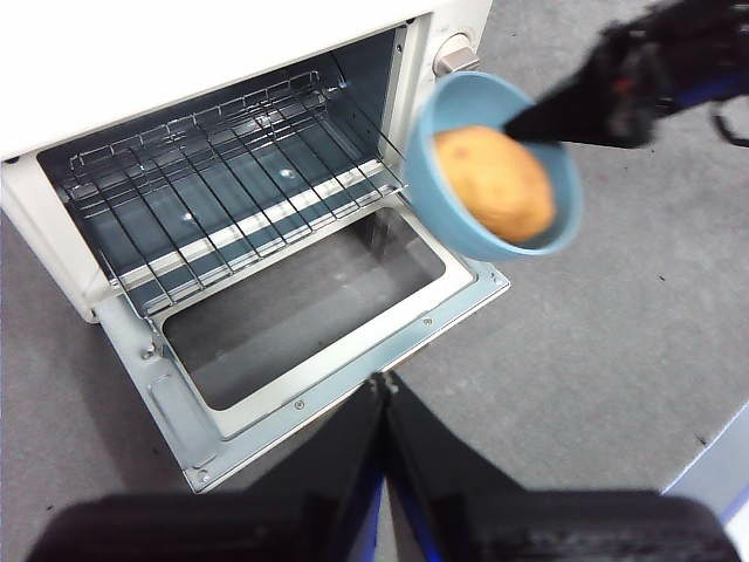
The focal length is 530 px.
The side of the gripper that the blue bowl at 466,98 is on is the right.
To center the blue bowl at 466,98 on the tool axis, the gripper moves 5.7 cm right and 6.0 cm up.
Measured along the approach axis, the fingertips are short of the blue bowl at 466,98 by 28.8 cm.
